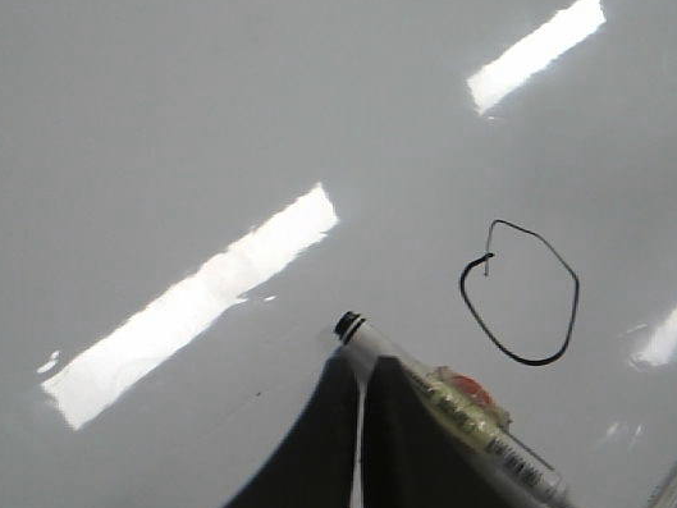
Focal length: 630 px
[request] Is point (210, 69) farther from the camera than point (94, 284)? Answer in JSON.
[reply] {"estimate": true}
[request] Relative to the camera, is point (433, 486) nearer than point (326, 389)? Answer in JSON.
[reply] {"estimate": true}
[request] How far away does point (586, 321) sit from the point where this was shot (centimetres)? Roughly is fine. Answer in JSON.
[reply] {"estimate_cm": 33}
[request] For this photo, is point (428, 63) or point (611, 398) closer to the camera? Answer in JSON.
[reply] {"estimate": "point (611, 398)"}
